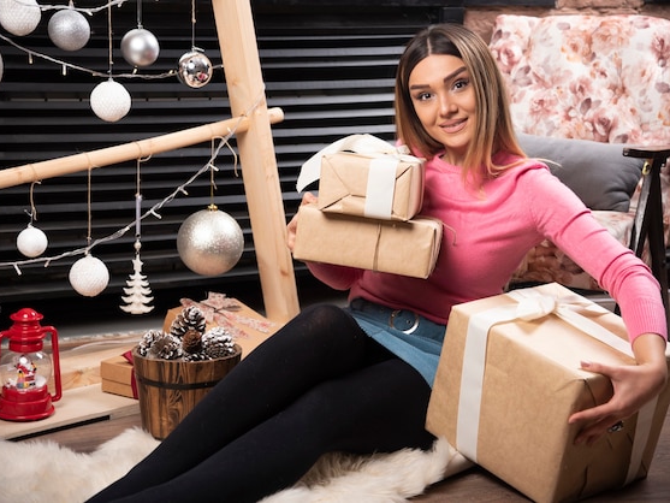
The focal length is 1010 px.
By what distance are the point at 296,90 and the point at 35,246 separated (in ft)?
4.09

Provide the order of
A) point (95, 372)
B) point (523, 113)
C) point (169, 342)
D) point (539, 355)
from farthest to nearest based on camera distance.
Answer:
point (523, 113)
point (95, 372)
point (169, 342)
point (539, 355)

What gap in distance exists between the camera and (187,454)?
1.78m

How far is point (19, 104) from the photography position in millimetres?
2893

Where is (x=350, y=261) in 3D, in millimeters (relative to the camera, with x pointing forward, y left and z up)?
(1998, -31, -20)

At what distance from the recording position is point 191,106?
122 inches

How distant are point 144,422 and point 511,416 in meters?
0.84

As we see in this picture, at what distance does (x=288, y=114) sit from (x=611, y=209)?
1.05 metres

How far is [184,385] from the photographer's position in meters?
2.12

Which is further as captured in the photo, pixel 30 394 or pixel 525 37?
pixel 525 37

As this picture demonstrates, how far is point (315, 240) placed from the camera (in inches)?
79.5

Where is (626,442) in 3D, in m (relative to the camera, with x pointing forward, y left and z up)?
(1.93, -0.56, -0.37)

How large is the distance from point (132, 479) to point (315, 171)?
74 centimetres

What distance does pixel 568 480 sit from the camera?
1.84 meters

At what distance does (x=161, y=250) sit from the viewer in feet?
10.3

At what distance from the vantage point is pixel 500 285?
6.94 ft

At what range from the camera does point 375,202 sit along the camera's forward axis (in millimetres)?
1927

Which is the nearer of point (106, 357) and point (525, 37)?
point (106, 357)

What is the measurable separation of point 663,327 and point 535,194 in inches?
14.4

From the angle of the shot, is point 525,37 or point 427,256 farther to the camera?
point 525,37

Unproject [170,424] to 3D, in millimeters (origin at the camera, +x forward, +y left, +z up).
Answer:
(2163, 354, -370)

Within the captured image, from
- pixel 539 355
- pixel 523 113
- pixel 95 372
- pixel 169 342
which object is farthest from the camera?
pixel 523 113

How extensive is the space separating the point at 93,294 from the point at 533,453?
1127mm
